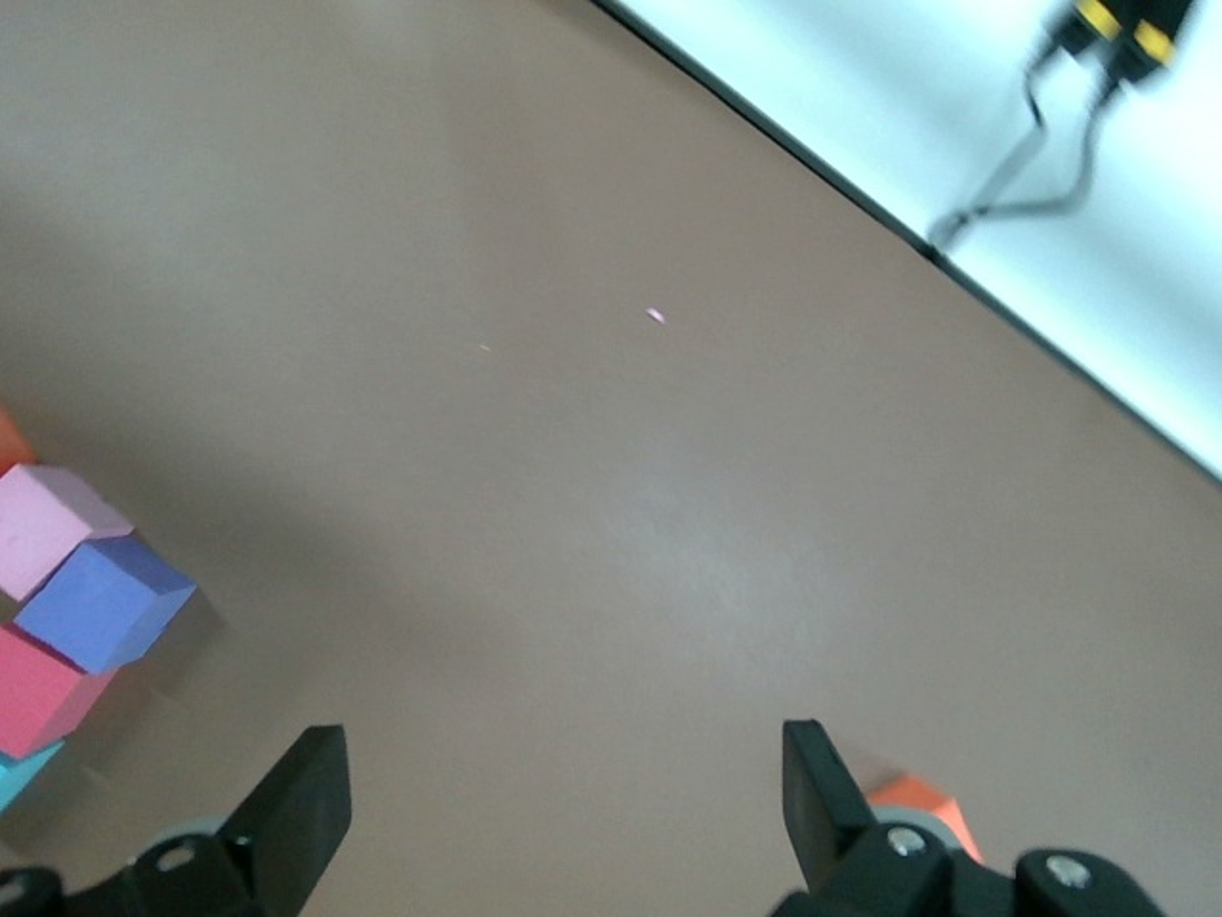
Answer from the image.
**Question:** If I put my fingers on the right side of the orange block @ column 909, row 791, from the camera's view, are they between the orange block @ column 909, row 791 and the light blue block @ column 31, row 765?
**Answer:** no

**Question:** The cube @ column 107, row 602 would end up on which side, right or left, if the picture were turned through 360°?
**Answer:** left

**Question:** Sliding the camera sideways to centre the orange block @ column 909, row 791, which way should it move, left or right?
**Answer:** right

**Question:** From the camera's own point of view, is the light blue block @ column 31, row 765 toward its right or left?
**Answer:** left

